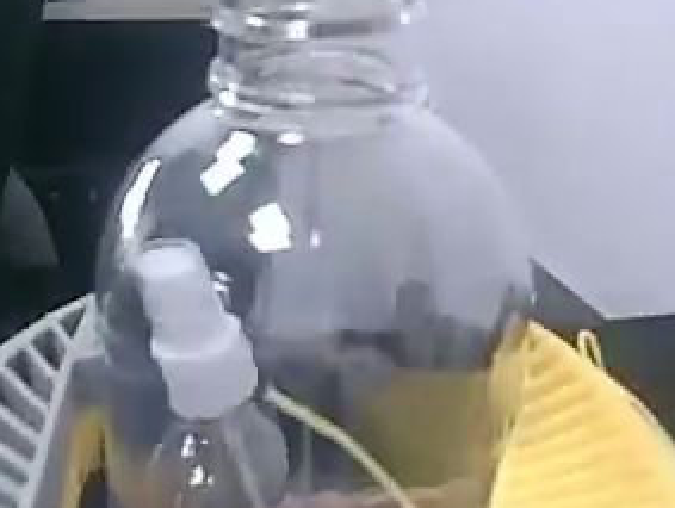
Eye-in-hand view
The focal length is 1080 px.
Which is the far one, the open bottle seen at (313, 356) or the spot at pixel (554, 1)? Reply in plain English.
For the open bottle seen at (313, 356) versus the spot at pixel (554, 1), the deeper object is the spot at pixel (554, 1).
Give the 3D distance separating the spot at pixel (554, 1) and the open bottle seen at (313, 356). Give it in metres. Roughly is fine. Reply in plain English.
The 3D distance between the spot at pixel (554, 1) and the open bottle seen at (313, 356) comes to 1.33 m.
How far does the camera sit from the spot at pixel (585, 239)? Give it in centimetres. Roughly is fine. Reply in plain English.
From where the picture was taken, the spot at pixel (585, 239) is about 137 cm away.
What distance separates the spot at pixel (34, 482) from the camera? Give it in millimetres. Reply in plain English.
The depth of the spot at pixel (34, 482) is 98 mm.
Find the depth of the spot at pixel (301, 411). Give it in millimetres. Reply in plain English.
The camera is separated from the spot at pixel (301, 411) by 105 mm.
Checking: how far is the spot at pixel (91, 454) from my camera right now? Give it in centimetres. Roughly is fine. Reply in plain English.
Along the camera's viewing axis, the spot at pixel (91, 454) is 12 cm out.
